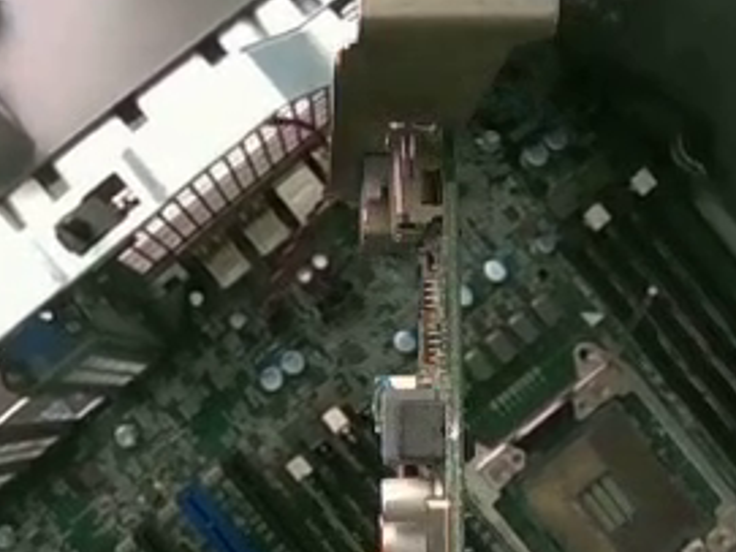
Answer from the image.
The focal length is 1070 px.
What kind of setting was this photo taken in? Inside a computer or server case
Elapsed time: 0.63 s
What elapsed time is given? 0.63 seconds
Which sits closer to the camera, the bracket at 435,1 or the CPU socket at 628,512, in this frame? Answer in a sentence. The bracket is closer to the camera.
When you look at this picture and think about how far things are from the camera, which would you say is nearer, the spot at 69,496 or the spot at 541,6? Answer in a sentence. The spot at 541,6 is closest.
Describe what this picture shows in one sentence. A close view looks down on green circuit boards with slots, small round components and a square socket, with a vertical board edge in the middle and a bright metal panel at the upper left.
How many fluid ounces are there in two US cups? Two US cups equal 16 US fluid ounces.
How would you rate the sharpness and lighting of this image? The image is soft and blurry, with a bright, washed-out area at the upper left and darker areas on the right.
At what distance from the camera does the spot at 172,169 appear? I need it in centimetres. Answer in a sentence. The spot at 172,169 sits about 24.6 cm away.
